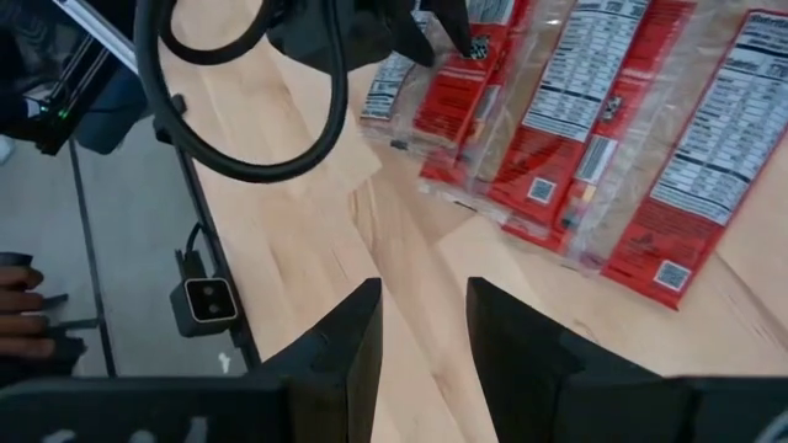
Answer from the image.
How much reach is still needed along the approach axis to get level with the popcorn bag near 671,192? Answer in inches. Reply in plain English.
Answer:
To be level with the popcorn bag near 671,192, the gripper must still advance 4 inches.
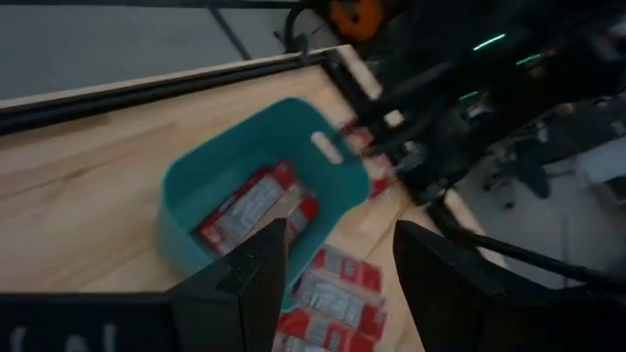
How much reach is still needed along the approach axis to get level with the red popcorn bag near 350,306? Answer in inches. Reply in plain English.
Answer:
To be level with the red popcorn bag near 350,306, the gripper must still advance 11 inches.
